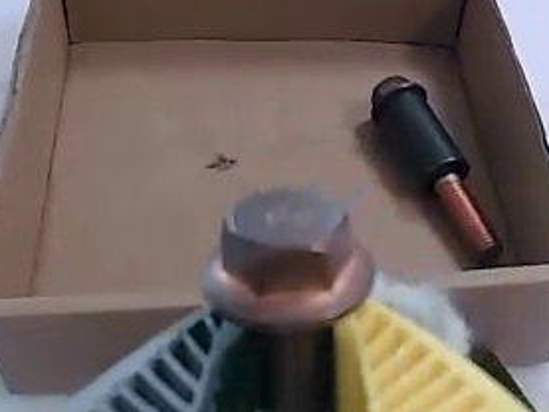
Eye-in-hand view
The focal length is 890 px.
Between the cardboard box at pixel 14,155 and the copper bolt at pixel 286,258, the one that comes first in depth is the copper bolt.
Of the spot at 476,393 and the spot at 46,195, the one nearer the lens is the spot at 476,393.
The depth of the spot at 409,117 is 30 centimeters.
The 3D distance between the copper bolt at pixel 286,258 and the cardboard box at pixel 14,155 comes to 18 centimeters.
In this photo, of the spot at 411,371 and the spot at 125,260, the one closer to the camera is the spot at 411,371.
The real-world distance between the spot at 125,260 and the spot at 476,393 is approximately 19 centimeters.
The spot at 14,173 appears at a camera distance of 27 centimeters.
